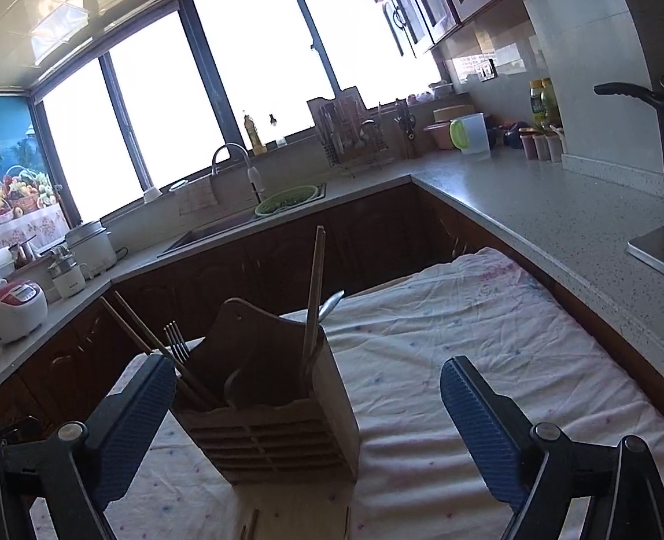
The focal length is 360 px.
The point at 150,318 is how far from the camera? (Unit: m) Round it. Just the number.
1.5
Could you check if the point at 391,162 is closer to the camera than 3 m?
yep
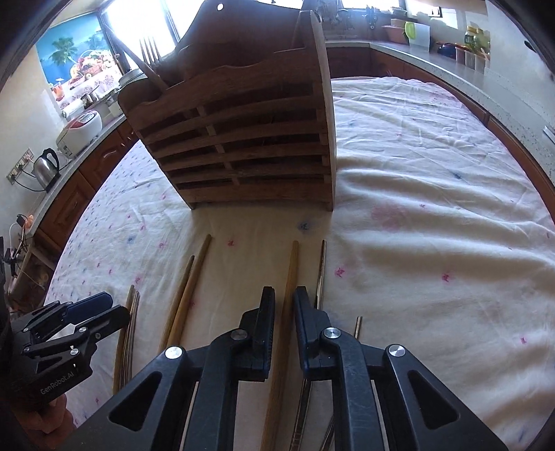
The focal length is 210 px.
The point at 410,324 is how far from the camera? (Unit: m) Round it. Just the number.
0.1
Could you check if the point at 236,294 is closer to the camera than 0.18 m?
yep
